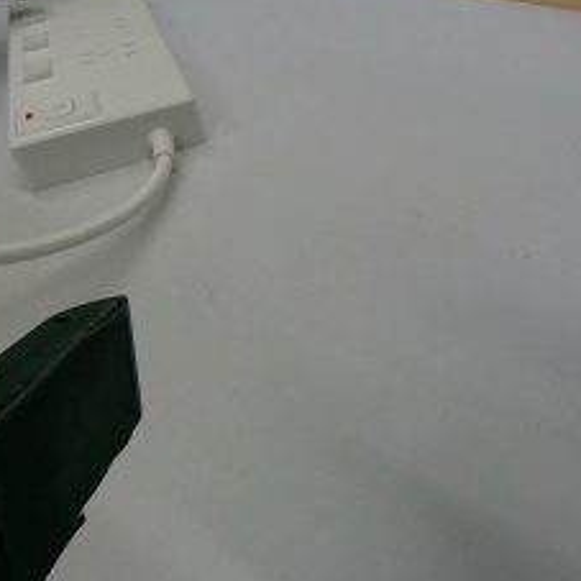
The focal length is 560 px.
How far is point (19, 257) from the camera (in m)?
0.211
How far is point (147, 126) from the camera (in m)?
0.261
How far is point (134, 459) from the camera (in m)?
0.161
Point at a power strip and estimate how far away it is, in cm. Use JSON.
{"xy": [98, 85], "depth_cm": 27.9}
